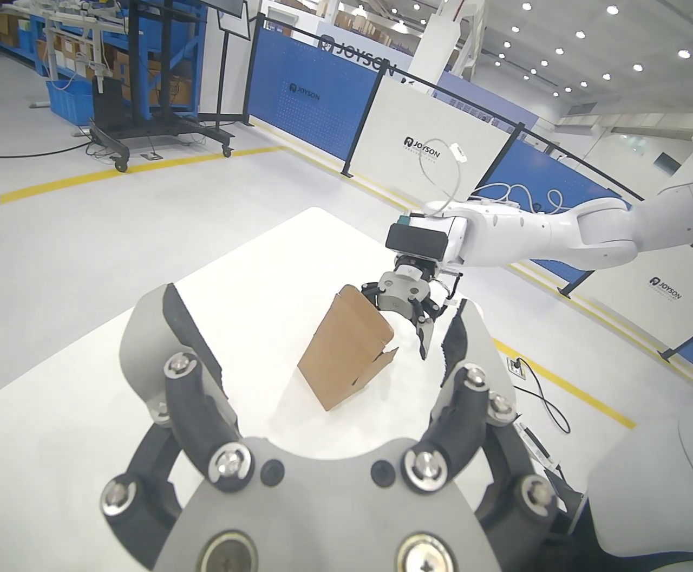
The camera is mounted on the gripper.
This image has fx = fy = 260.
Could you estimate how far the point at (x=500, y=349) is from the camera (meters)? About 1.694 meters from the camera.
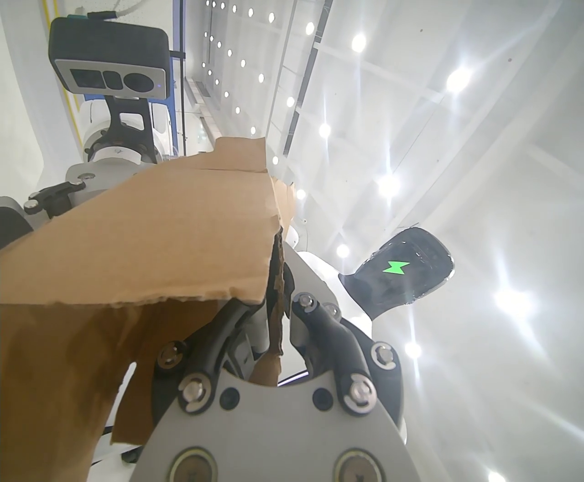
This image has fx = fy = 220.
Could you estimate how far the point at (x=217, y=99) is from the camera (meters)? About 6.472 meters from the camera.
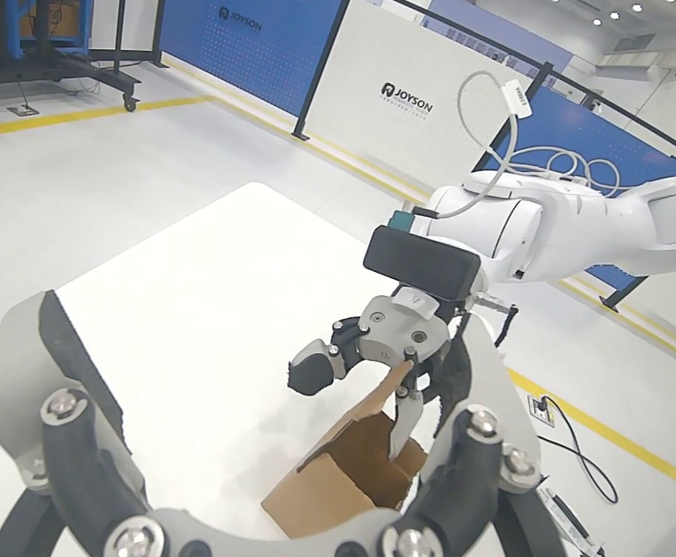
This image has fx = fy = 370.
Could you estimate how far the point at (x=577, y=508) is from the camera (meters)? About 1.378 meters from the camera.
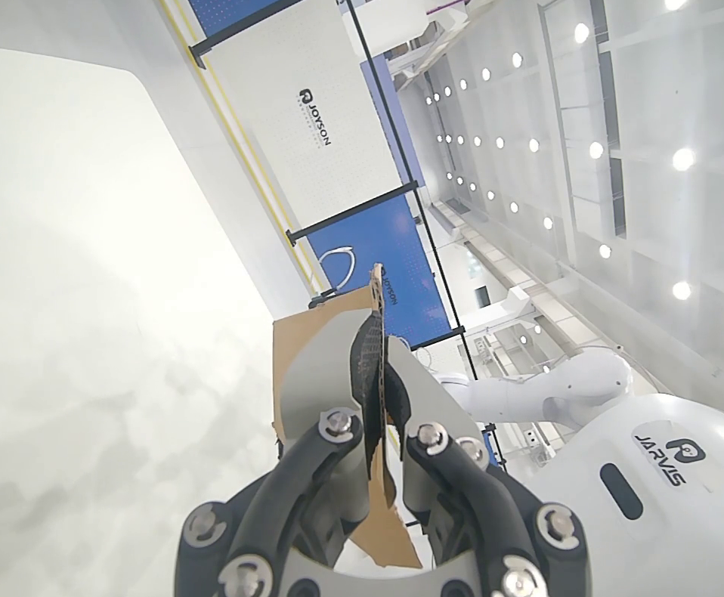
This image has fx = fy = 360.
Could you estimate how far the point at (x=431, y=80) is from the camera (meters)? About 6.674 meters from the camera.
